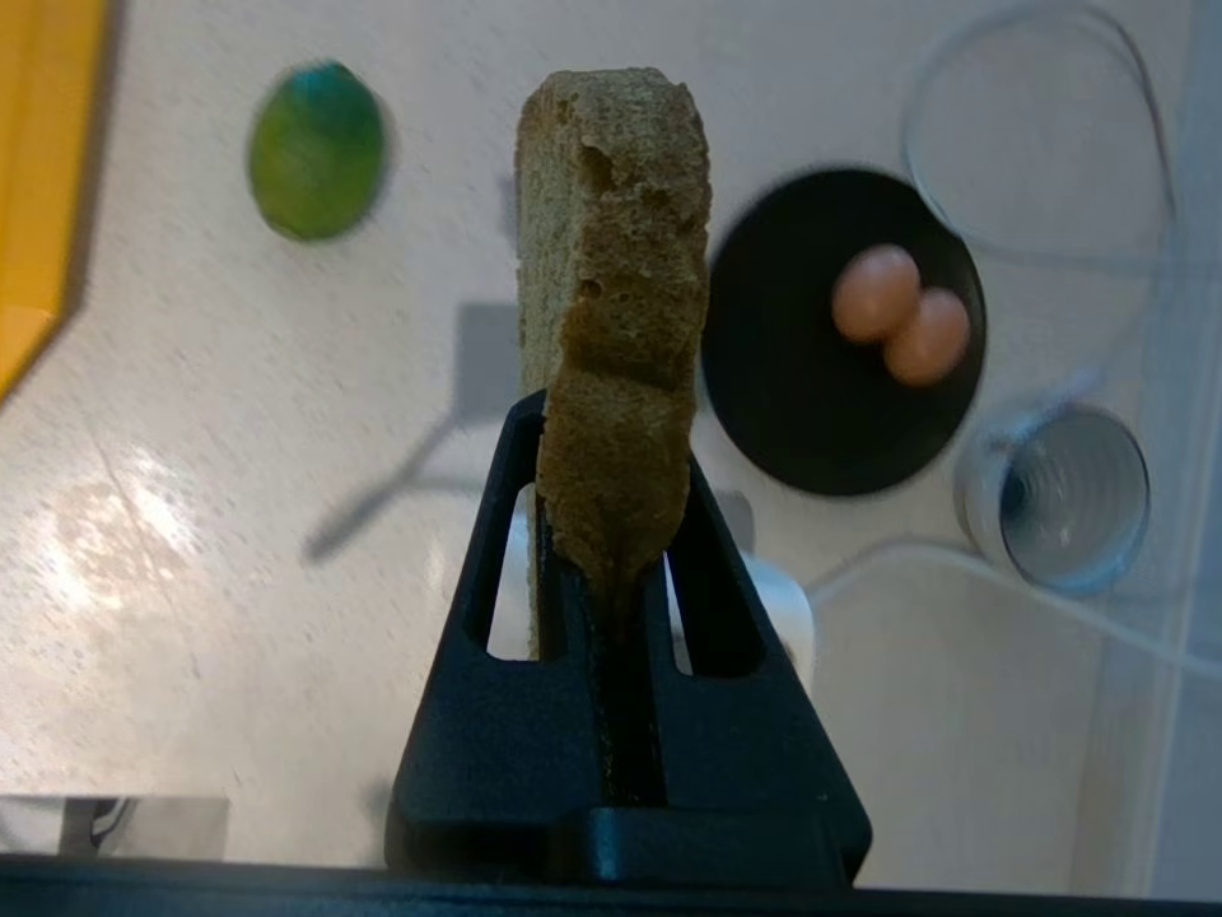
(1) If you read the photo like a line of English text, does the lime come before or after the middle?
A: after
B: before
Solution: B: before
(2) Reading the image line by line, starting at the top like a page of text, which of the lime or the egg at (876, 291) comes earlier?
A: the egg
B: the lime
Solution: B: the lime
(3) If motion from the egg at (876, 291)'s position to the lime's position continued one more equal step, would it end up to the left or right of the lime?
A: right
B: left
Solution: B: left
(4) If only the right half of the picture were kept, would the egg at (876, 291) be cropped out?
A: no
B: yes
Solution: A: no
